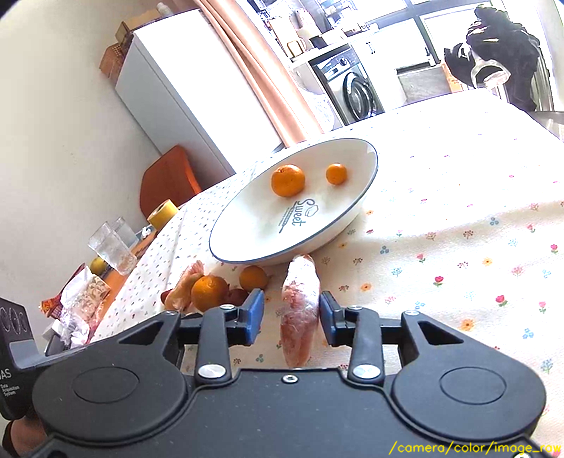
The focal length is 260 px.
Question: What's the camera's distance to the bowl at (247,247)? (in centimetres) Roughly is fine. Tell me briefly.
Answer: Somewhere near 29 cm.

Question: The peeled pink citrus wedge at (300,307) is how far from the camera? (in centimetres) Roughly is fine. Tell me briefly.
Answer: Approximately 12 cm.

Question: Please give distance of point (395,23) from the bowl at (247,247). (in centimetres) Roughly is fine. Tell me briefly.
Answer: Roughly 272 cm in a straight line.

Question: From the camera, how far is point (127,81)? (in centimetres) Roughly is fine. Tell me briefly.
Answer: 97 cm.

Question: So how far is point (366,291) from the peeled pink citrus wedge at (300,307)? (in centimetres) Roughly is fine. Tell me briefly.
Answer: Roughly 7 cm in a straight line.

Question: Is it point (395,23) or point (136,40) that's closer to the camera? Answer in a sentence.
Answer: I'd say point (136,40).

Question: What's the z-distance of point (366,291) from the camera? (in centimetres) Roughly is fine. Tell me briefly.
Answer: Approximately 17 cm.

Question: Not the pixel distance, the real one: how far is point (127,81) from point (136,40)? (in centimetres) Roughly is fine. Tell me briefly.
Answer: Just about 31 cm.

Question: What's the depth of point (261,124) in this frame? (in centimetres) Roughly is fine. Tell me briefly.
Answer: Roughly 116 cm.

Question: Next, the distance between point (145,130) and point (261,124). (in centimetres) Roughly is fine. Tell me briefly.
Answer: 68 cm or so.

